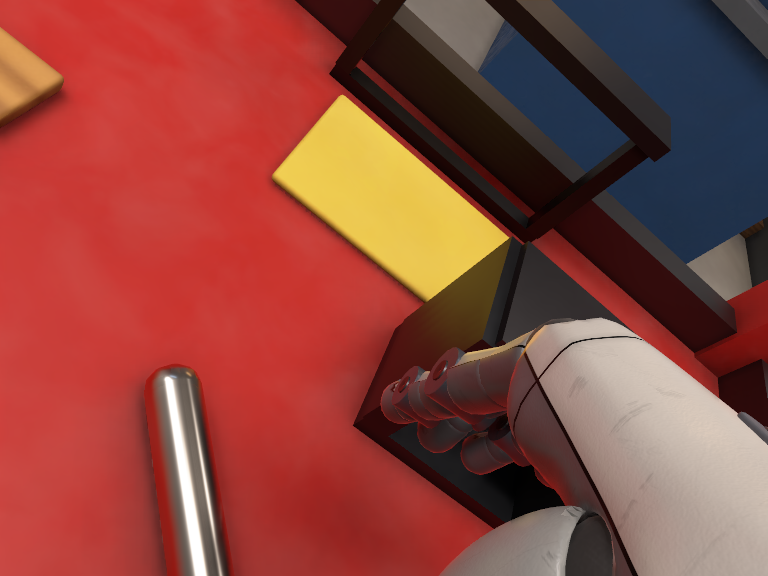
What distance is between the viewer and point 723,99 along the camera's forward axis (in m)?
2.151

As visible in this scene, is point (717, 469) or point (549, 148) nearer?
point (717, 469)

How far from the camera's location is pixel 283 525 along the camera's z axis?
272mm

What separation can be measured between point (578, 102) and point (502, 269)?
2.209 m

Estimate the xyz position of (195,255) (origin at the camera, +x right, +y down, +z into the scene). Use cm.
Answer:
(-9.0, -1.5, 31.4)

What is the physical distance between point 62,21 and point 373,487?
0.925ft

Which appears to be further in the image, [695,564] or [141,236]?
[141,236]

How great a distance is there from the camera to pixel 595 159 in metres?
2.418

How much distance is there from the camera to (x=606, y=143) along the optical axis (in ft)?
7.764

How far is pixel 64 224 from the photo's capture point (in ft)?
0.926

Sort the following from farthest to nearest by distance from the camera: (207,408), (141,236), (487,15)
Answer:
(487,15), (141,236), (207,408)

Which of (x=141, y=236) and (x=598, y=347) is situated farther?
(x=141, y=236)

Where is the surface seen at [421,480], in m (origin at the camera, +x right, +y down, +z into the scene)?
(0.019, 0.095, 0.326)

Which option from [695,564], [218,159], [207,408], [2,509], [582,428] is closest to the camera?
[695,564]

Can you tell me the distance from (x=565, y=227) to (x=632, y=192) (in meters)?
2.104

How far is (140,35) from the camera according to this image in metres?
0.366

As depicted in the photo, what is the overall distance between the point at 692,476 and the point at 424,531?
245mm

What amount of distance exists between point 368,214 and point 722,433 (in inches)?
12.30

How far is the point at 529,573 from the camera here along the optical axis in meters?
0.091

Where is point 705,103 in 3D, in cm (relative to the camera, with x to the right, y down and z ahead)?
(106.2, -61.0, 217.6)

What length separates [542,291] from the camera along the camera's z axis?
28.7 cm

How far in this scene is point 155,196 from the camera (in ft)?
1.042
